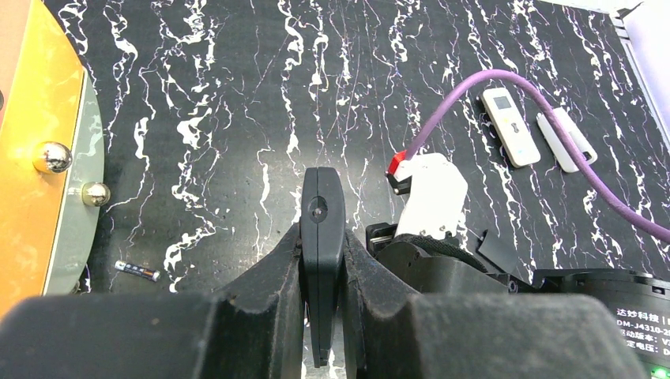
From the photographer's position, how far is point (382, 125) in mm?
485

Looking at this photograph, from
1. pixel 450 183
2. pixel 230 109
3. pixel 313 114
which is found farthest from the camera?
pixel 313 114

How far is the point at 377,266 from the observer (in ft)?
0.328

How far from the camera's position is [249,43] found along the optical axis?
47.3 cm

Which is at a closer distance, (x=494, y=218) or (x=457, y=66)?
(x=494, y=218)

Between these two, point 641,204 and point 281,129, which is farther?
point 641,204

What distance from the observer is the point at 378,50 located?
0.531 metres

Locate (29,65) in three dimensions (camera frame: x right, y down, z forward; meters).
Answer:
(-0.196, -0.084, 0.221)

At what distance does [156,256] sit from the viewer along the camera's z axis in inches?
13.99

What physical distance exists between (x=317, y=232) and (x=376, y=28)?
1.732 feet

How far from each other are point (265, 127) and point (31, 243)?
0.881 ft

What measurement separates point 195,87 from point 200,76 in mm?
18

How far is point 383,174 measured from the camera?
1.508 ft

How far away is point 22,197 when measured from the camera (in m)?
0.214

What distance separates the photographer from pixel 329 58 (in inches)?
19.69

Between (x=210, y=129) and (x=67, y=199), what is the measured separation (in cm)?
18.2

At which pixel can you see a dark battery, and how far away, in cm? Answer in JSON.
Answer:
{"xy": [136, 272], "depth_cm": 34.5}

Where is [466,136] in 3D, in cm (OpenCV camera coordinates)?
(21.0, -8.7, 52.0)
